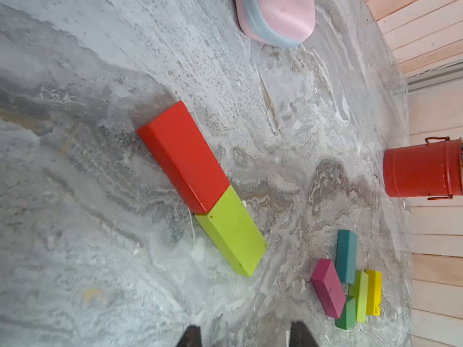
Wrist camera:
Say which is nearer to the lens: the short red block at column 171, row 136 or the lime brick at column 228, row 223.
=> From the camera's viewpoint, the closer of the short red block at column 171, row 136 and the lime brick at column 228, row 223 is the short red block.
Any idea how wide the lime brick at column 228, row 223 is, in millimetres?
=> The lime brick at column 228, row 223 is roughly 32 mm across.
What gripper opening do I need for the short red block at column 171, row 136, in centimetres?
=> The true width of the short red block at column 171, row 136 is 3.0 cm.
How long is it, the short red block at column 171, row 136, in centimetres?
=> Measured end to end, the short red block at column 171, row 136 is approximately 5.9 cm.
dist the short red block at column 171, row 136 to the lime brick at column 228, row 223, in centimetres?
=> Taking depth into account, the short red block at column 171, row 136 and the lime brick at column 228, row 223 are 6.5 cm apart.
